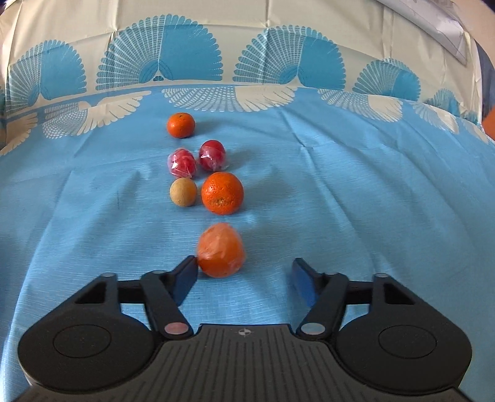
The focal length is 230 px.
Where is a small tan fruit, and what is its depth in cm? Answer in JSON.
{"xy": [183, 191], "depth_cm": 20.1}
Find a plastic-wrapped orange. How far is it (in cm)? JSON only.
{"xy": [220, 250], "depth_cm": 14.7}
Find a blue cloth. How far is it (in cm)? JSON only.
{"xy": [340, 201], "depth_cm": 22.2}
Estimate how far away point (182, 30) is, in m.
0.354
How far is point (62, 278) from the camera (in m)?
0.139
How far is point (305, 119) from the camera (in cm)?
34.4
